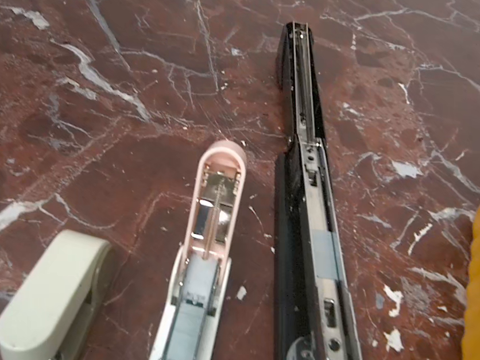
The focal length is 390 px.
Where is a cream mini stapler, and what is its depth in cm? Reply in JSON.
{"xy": [181, 352], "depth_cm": 17.4}
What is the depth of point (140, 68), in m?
0.327
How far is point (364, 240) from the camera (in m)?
0.242
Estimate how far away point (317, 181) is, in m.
0.232
